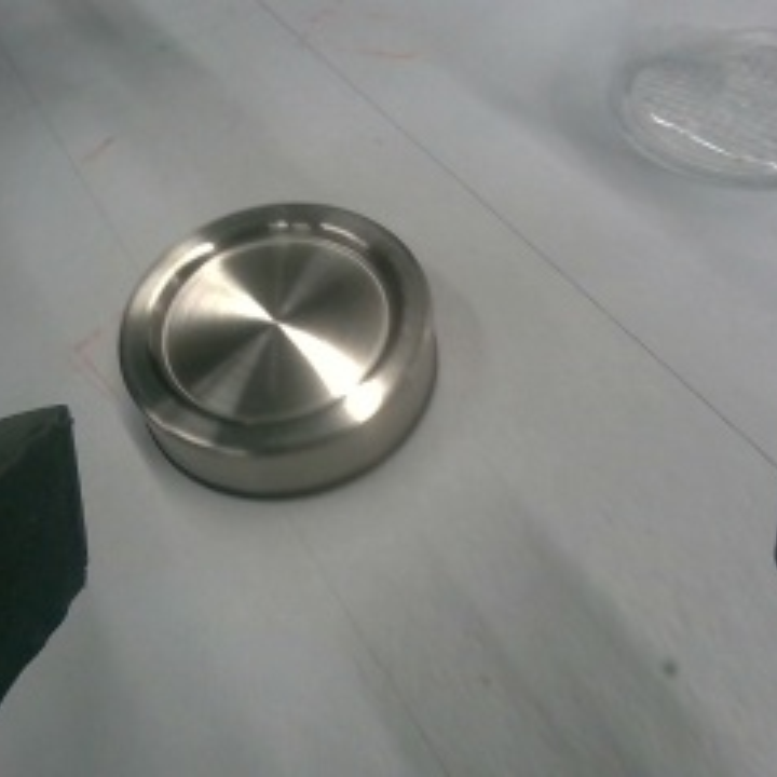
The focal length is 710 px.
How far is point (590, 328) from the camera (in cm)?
17.1
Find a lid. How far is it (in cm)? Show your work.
Location: (280, 341)
Edge pixels: (121, 367), (433, 332)
Size in pixels = √((433 - 121)² + (367 - 332)²) = 314 px
Physical size ≈ 6.9 cm
Depth = focal length · physical size / size in pixels = 710 · 6.9 / 314 = 15.6 cm
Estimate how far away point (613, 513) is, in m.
0.14
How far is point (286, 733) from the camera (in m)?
0.13
